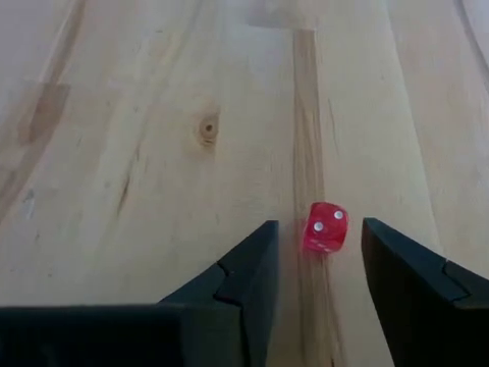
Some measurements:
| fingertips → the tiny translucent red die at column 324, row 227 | 0.5 centimetres |
